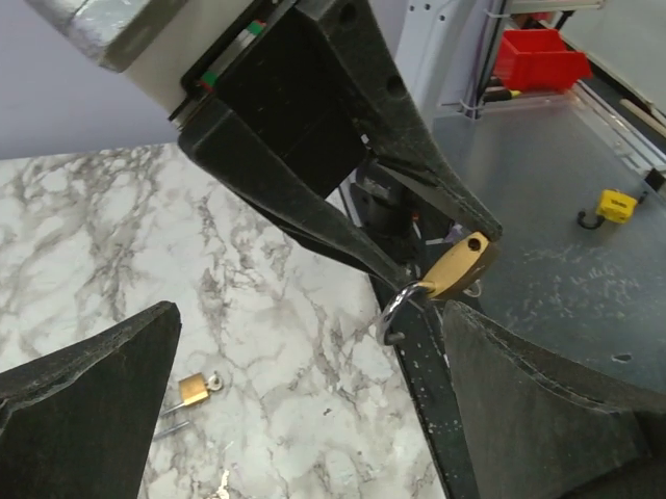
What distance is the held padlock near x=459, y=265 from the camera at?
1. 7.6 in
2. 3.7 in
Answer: 1
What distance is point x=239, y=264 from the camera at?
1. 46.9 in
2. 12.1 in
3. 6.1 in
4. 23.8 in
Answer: 4
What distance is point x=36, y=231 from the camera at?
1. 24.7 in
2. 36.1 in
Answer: 1
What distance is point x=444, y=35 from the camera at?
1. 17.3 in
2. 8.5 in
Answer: 1
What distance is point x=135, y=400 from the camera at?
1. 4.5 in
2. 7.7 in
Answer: 1
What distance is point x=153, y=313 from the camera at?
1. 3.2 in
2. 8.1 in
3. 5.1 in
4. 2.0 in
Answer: 3
